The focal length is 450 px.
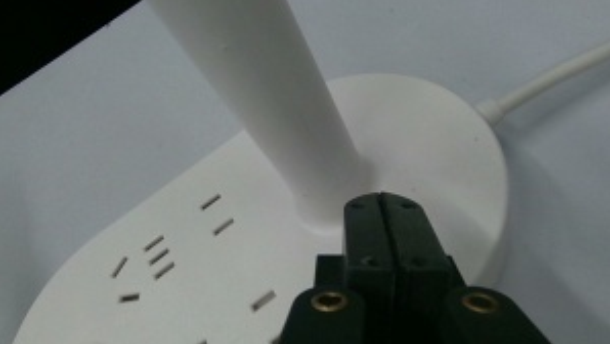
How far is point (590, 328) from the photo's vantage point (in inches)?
4.71

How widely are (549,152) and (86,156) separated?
0.229 m

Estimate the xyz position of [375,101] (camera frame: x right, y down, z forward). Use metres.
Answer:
(0.025, -0.025, 0.157)

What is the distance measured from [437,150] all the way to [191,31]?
0.276 feet

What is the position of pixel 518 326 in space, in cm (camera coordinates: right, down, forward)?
(3.0, 2.2, 6.0)

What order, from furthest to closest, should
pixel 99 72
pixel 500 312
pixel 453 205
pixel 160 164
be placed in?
pixel 99 72 > pixel 160 164 > pixel 453 205 > pixel 500 312

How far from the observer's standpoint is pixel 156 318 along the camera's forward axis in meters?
0.140

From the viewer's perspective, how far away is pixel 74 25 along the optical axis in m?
0.361

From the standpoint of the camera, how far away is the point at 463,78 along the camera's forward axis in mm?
188

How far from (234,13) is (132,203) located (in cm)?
16.3

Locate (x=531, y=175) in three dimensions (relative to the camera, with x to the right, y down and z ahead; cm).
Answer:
(8.0, 0.1, 15.2)

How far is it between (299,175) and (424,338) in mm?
57

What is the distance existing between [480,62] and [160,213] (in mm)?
145

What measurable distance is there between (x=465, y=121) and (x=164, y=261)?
109 mm

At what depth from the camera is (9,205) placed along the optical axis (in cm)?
25.3

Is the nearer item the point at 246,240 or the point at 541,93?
the point at 246,240

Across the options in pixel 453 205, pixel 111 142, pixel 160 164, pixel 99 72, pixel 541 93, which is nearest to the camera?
pixel 453 205

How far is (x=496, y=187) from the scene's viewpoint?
0.401 ft

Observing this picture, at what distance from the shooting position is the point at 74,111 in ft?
0.926

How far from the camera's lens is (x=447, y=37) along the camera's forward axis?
0.672 feet

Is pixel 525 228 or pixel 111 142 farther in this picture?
pixel 111 142

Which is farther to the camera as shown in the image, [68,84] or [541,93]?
[68,84]

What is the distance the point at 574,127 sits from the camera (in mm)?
156
